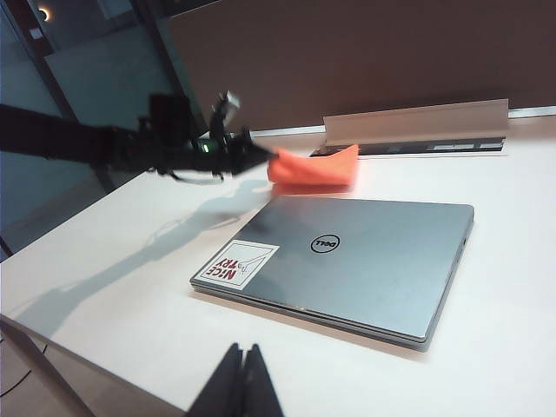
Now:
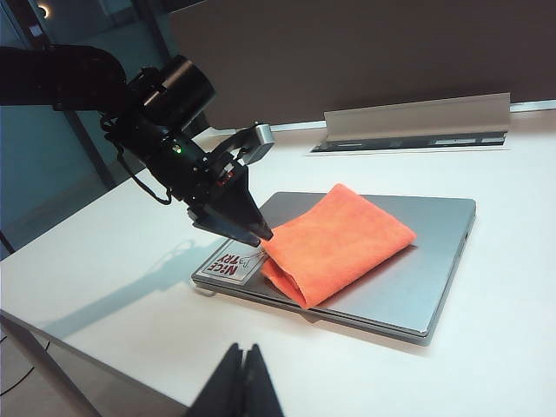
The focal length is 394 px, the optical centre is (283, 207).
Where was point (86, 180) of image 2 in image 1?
[85, 182]
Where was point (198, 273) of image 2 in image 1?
[197, 277]
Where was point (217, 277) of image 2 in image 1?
[216, 281]
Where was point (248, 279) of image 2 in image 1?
[246, 283]
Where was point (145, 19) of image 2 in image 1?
[145, 22]
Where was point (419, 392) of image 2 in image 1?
[417, 397]
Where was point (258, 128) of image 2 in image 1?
moved
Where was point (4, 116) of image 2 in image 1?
hidden
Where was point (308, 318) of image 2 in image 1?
[308, 324]
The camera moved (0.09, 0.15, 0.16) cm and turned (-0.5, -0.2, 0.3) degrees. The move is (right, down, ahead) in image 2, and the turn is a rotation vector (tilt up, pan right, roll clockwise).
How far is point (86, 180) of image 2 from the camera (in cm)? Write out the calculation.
Same point in image 1: (85, 182)
Lens distortion: small
Corrected for the turn = (85, 182) rotated by (0.5, 0.2, -0.3) degrees = (86, 180)
Parallax in x = 86 - 86 = 0 px, too small to triangulate
Depth ≈ 305.2 cm
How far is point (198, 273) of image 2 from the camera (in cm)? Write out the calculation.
Same point in image 1: (197, 277)
Lens distortion: small
Corrected for the turn = (197, 277) rotated by (0.5, 0.2, -0.3) degrees = (199, 274)
Parallax in x = 199 - 198 = 1 px, too small to triangulate
Depth ≈ 55.0 cm
